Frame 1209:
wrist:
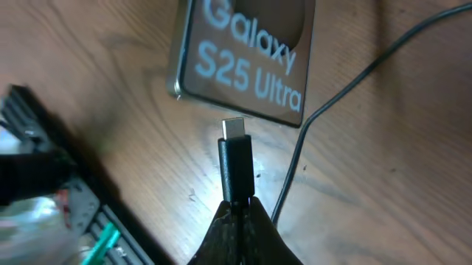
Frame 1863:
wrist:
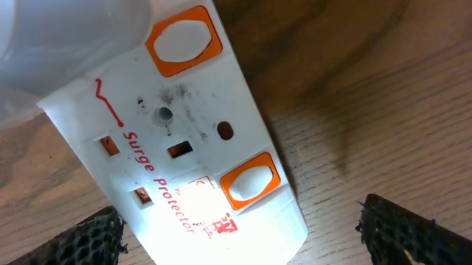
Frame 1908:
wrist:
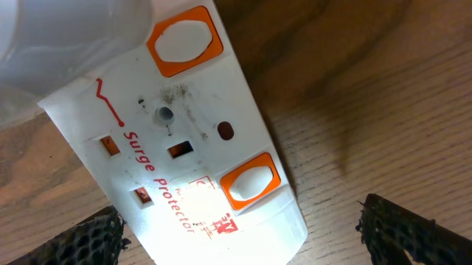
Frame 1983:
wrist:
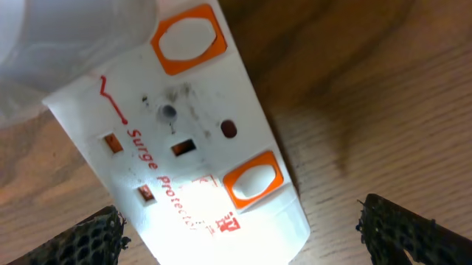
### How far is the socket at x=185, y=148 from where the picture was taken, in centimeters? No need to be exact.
~8 cm

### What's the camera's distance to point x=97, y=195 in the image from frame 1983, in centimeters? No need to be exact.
~12 cm

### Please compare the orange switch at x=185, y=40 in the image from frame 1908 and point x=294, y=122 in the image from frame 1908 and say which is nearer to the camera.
the orange switch at x=185, y=40 in the image from frame 1908

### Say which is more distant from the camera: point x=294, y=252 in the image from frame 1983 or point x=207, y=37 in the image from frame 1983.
point x=294, y=252 in the image from frame 1983

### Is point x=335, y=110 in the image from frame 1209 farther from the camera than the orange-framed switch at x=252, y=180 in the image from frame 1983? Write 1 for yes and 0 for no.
1

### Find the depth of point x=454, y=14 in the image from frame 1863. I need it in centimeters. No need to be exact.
~9 cm

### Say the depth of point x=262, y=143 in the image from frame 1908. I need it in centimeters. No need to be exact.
~9 cm

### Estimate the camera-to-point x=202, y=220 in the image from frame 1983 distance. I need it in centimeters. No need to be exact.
~9 cm

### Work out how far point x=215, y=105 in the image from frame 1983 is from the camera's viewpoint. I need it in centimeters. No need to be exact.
~8 cm

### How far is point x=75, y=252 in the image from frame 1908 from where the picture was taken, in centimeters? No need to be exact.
~7 cm

